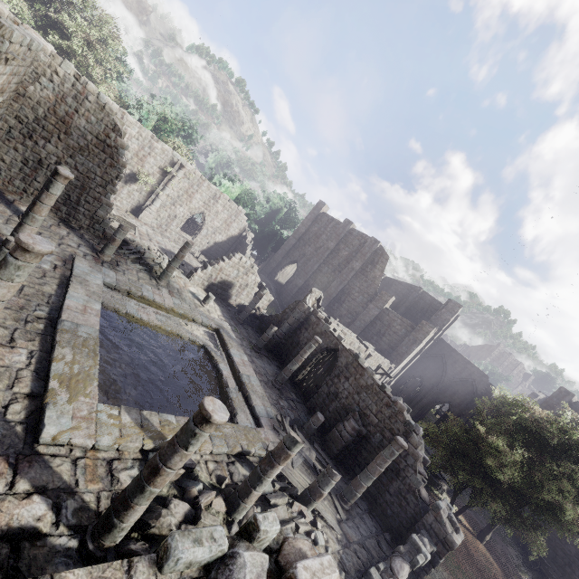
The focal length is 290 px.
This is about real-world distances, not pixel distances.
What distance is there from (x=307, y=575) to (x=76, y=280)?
13.6 metres

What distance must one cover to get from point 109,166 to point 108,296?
7.82 meters

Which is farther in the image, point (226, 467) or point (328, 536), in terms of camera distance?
point (328, 536)

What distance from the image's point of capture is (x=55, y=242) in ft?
46.3

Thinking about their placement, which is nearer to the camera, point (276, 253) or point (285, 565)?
point (285, 565)

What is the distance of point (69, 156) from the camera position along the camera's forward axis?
606 inches

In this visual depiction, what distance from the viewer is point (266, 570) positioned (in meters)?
2.59

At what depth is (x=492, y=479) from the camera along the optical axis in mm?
16656

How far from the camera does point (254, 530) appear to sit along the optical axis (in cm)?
274

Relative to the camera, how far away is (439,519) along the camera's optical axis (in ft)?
40.5

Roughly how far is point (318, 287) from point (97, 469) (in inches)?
1157

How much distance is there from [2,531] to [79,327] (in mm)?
6141

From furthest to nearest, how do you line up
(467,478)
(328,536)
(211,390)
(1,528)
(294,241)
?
(294,241), (467,478), (211,390), (328,536), (1,528)

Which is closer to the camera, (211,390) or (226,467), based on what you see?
(226,467)

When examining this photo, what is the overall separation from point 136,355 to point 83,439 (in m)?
4.97

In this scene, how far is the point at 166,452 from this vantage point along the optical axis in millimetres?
5477

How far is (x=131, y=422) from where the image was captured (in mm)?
8469

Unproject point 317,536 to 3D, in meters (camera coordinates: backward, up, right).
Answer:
(-9.23, -7.86, 0.88)

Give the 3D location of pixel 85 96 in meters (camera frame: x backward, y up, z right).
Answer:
(-14.58, 9.73, -10.27)

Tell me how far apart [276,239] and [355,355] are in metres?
24.7

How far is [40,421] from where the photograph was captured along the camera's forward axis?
6.88 m

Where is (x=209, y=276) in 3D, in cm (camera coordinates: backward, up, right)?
(-2295, 104, -635)

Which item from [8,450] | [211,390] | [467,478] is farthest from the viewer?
[467,478]
